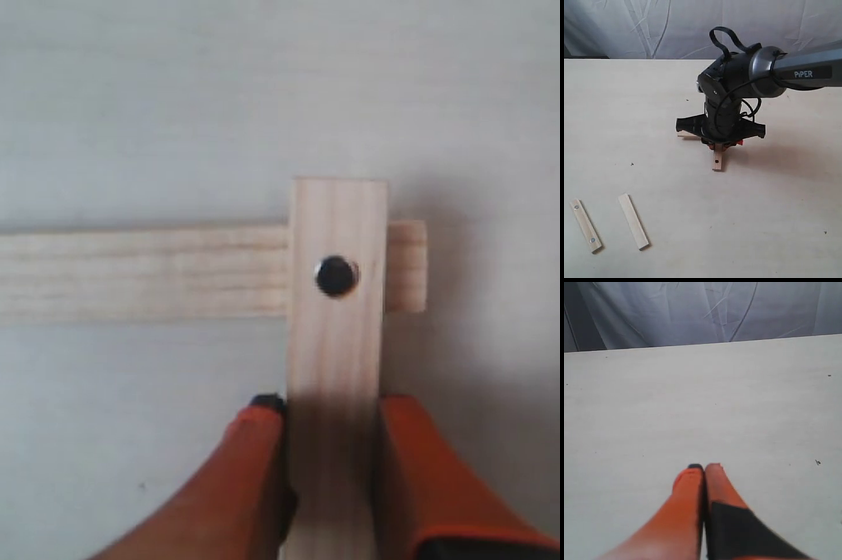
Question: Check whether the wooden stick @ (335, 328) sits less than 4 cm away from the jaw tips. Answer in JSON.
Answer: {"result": true}

